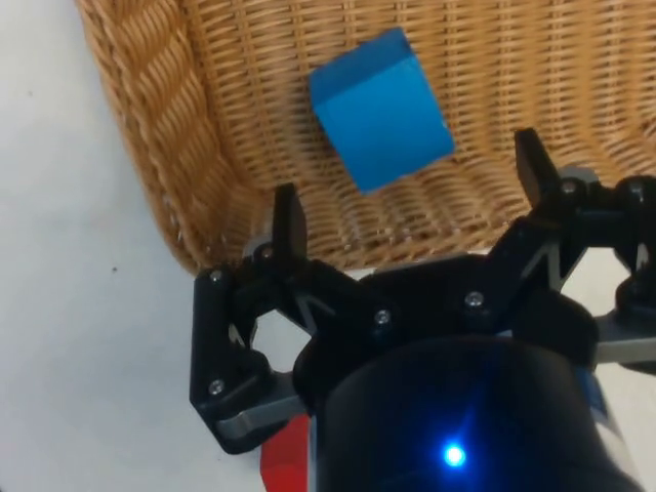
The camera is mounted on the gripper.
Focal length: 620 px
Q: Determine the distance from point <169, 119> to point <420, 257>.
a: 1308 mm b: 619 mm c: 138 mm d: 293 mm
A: c
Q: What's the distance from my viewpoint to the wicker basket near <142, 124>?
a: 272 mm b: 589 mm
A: a
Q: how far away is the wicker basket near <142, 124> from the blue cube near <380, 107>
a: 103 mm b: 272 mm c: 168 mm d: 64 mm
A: a
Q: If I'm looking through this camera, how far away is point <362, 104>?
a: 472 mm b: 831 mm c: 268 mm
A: c
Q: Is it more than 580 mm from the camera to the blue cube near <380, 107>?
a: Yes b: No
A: b
